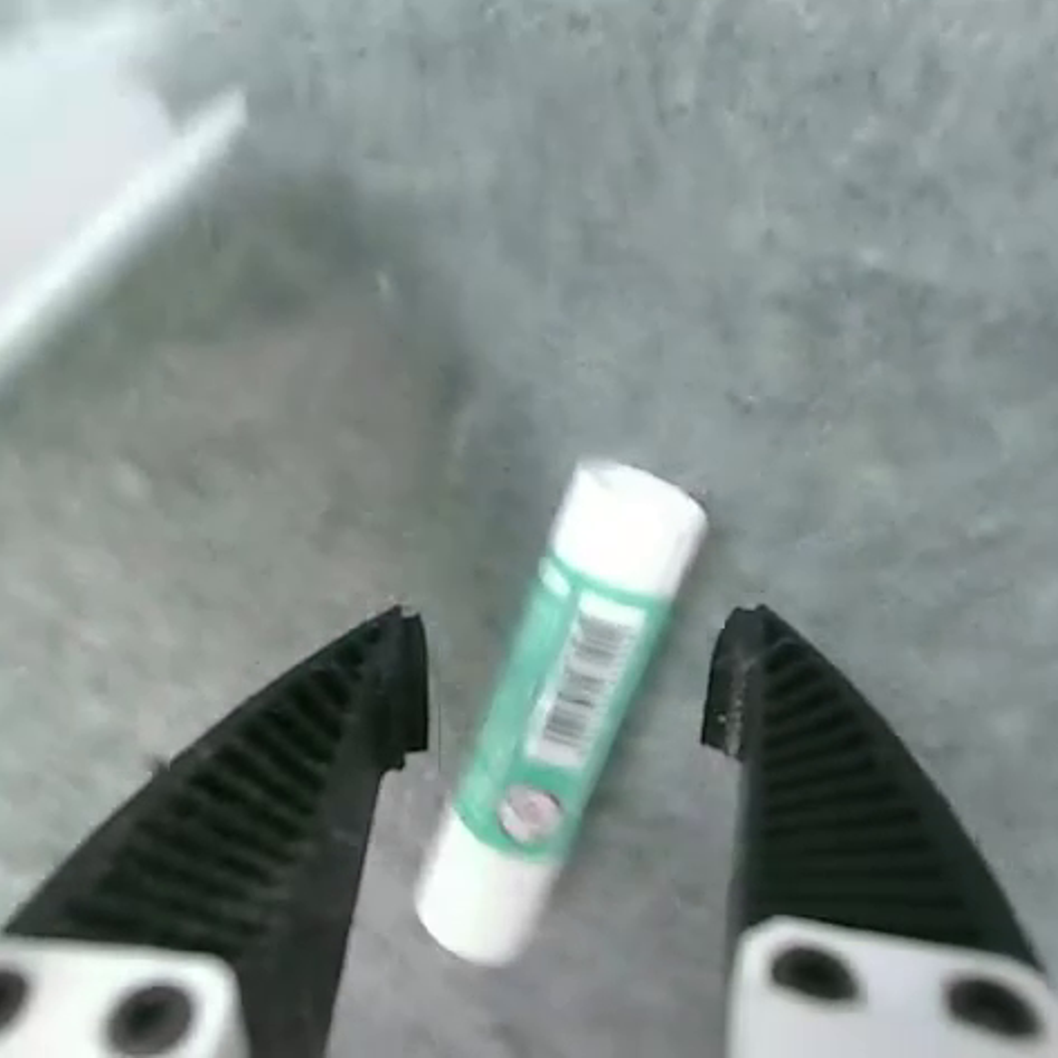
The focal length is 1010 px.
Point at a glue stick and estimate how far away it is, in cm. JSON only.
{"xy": [627, 533], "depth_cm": 14.3}
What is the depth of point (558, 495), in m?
0.156
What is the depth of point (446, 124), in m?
0.144
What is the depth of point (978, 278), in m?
0.139
